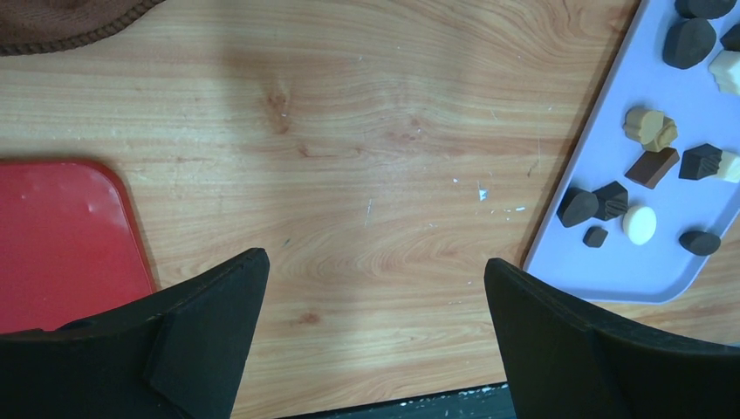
[request] The distance from the gripper fingertips to the red tray at column 75, row 272 is what?
[reply] I'd put it at 221 mm.
[request] I'm aiming for the lavender tray at column 623, row 272: left or right from here?
[reply] Right, I think.
[request] How far must the jaws travel forward to reach the level of the lavender tray at column 623, row 272?
[reply] 123 mm more.
